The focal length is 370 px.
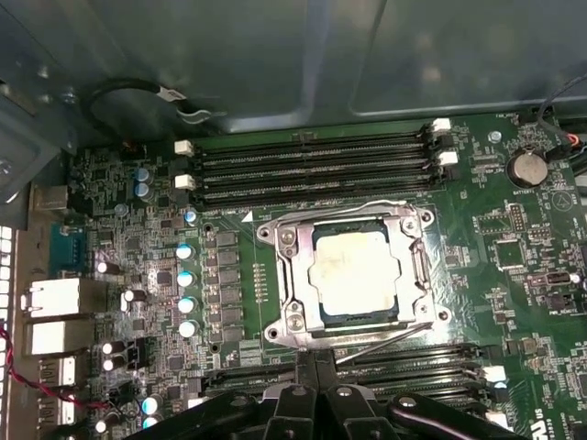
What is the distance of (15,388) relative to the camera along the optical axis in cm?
16.1

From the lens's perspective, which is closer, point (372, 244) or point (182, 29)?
point (182, 29)

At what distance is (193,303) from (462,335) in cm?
14.8

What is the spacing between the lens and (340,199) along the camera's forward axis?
214 millimetres

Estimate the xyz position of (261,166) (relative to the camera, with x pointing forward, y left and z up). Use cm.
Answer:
(21.5, 1.8, 3.5)

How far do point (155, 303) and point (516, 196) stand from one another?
0.724ft

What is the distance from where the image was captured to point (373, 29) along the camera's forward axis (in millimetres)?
150

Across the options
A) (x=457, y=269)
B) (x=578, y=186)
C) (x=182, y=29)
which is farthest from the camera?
(x=578, y=186)

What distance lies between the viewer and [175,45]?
149 mm

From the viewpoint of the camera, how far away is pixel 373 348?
196mm

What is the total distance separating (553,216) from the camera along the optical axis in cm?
21.5

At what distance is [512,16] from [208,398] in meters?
0.222

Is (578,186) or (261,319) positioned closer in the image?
(261,319)

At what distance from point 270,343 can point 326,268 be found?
0.051m

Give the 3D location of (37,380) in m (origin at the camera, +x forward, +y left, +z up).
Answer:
(0.176, 0.125, -0.076)

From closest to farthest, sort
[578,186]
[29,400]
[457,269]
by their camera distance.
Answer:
1. [29,400]
2. [457,269]
3. [578,186]

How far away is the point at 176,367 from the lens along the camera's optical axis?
19.4 cm

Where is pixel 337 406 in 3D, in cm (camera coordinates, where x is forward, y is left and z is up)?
(10.1, -1.3, -5.1)

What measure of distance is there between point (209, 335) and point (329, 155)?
0.406ft

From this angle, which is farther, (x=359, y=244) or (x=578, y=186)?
(x=578, y=186)

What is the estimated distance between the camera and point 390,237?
0.204 meters

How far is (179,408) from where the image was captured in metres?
0.189

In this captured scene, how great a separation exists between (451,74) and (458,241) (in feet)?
0.302
